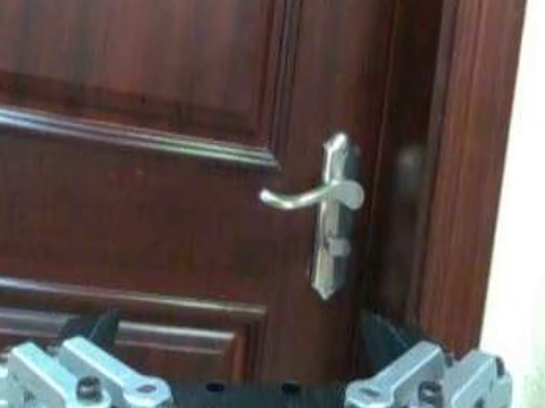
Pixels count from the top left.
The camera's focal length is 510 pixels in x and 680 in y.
- measured depth of the door near <101, 55>: 20.3 inches
- the surface at <495, 32> distance from lens: 19.8 inches
- estimated depth of the surface at <409, 187>: 21.4 inches
- the surface at <44, 13> range from camera: 19.6 inches
- depth to the surface at <481, 51>: 19.8 inches
- depth of the surface at <140, 91>: 20.9 inches
- the surface at <292, 13> depth: 22.2 inches
- lens-to-surface at <62, 0> distance: 19.7 inches
